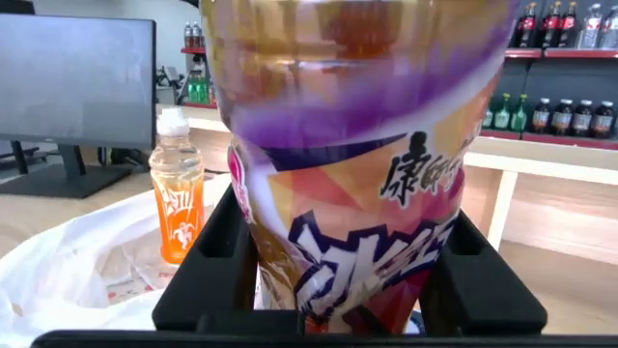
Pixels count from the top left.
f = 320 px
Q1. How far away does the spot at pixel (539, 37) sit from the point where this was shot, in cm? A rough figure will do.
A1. About 159 cm from the camera.

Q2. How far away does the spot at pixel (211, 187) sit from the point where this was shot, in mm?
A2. The spot at pixel (211, 187) sits about 468 mm away.

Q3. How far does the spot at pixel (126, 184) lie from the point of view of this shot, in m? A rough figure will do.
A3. That's 0.79 m.

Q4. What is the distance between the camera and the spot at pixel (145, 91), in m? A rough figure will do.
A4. Somewhere near 0.69 m.

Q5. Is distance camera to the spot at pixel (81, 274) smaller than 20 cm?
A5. no

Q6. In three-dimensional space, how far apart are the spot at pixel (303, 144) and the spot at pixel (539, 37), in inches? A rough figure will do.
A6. About 81 in.

